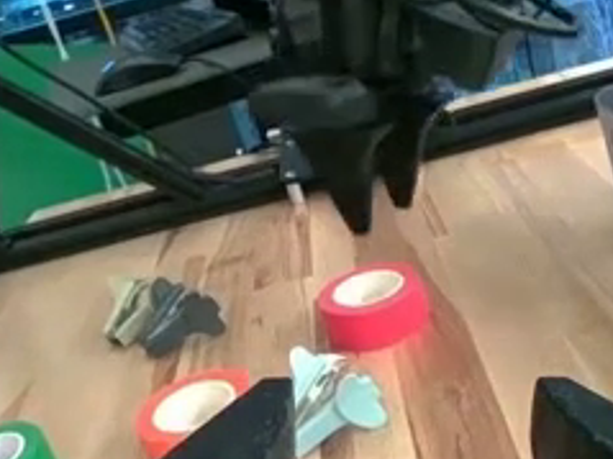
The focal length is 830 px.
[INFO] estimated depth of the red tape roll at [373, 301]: 48.6 cm
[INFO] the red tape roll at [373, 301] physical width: 6.3 cm
